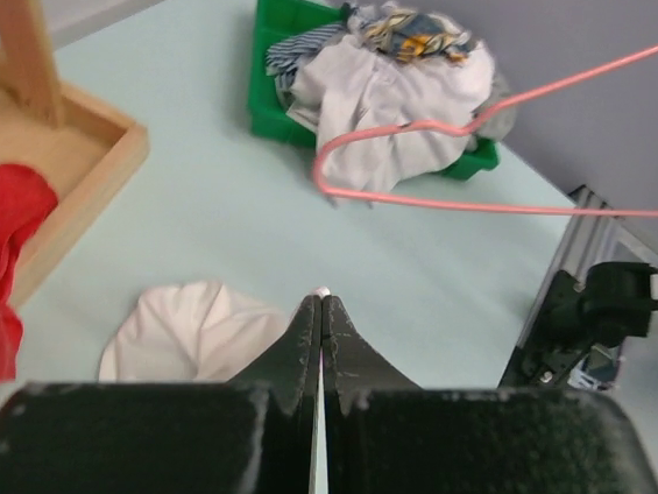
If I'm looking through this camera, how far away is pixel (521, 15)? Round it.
0.69 m

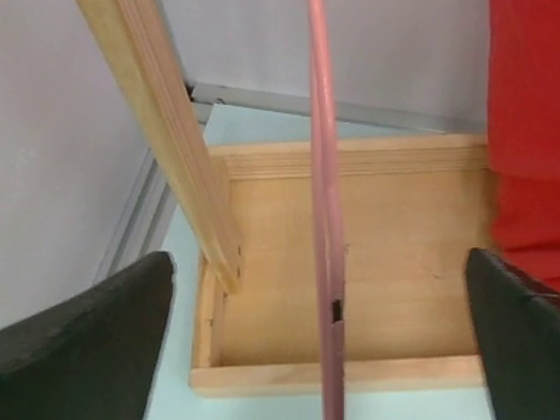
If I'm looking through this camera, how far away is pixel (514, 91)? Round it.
0.41 m

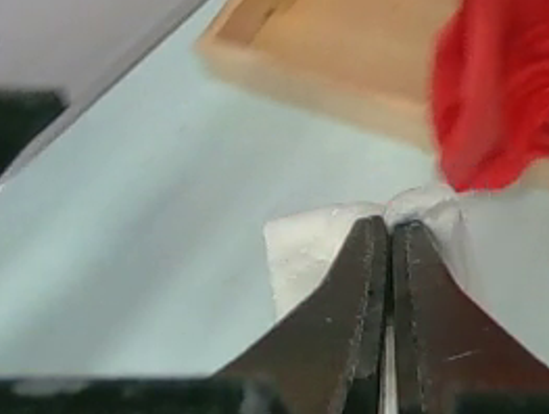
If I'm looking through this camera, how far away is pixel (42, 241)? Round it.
0.78 m

